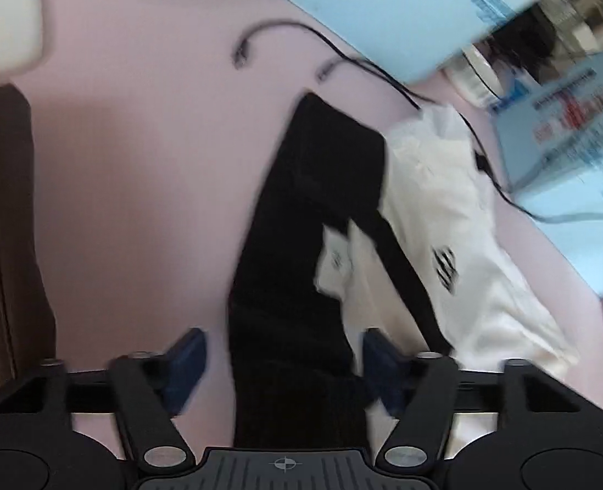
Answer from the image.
the pink table at pixel <133, 89> distance to camera (centimetres) = 21.0
farther item, the spot at pixel <68, 436> vs the spot at pixel <35, 51> = spot at pixel <35, 51>
deeper of the spot at pixel <228, 229> and the spot at pixel <478, 472> = spot at pixel <228, 229>
3D distance between the pink table at pixel <133, 89> and the spot at pixel <35, 51> (centimetres) = 6.4
the spot at pixel <595, 466> range from camera (centimetres) = 4.9
distance from the spot at pixel <228, 229> to the spot at pixel <43, 198> (centimetres) = 9.8
direct distance the spot at pixel <68, 436>–the spot at pixel <49, 55> (centimetres) = 20.8
